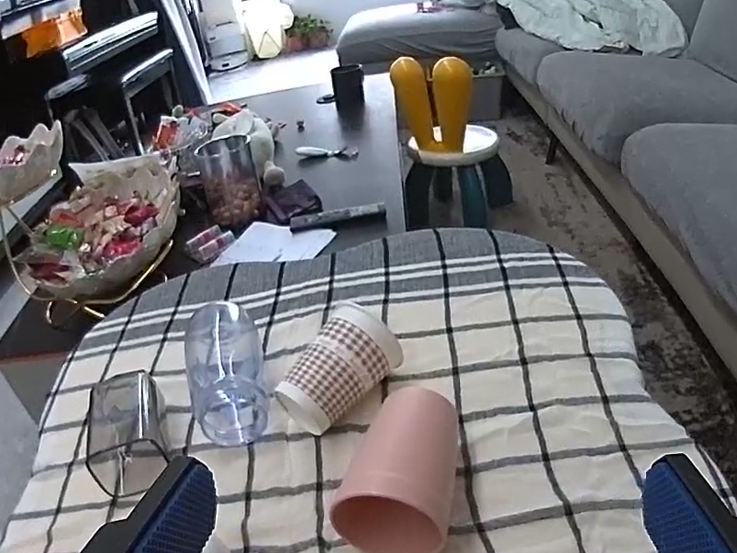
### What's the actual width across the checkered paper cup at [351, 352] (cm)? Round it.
6

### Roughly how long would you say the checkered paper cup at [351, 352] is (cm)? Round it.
10

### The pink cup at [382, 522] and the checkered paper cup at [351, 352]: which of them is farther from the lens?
checkered paper cup

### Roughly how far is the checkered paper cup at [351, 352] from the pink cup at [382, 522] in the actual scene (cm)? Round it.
14

